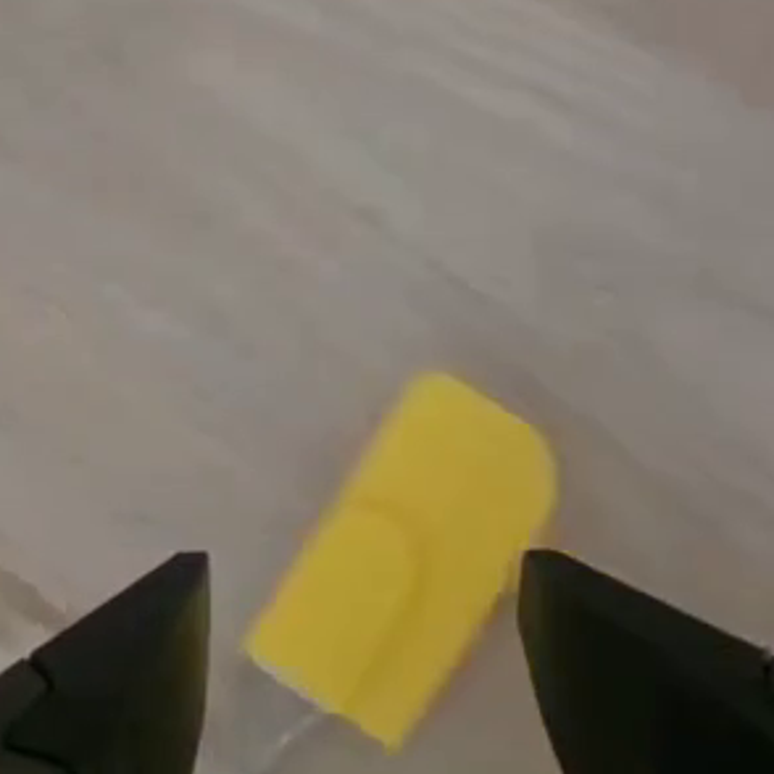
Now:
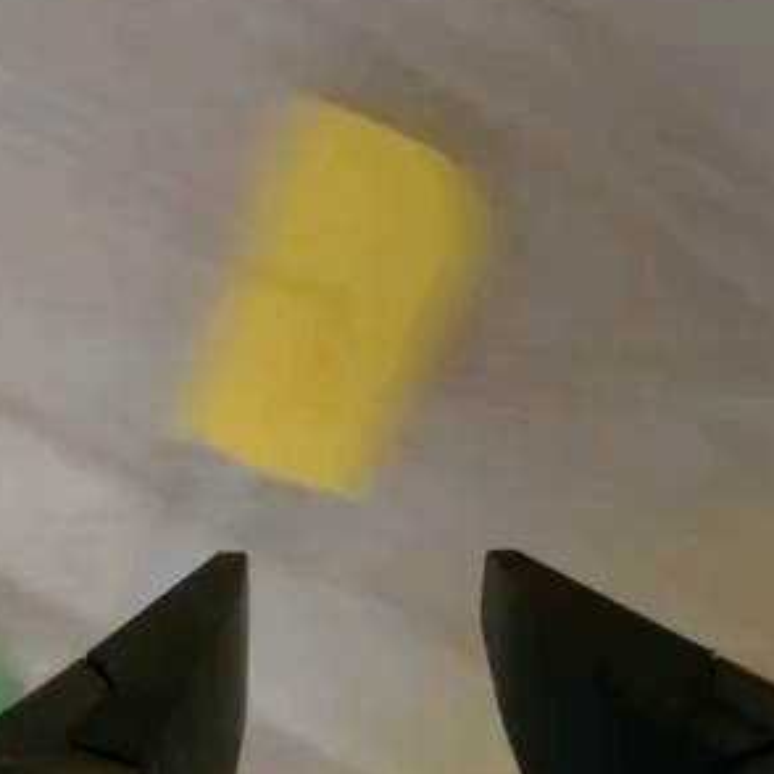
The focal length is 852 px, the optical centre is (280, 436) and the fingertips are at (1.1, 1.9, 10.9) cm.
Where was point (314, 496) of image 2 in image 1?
[367, 739]
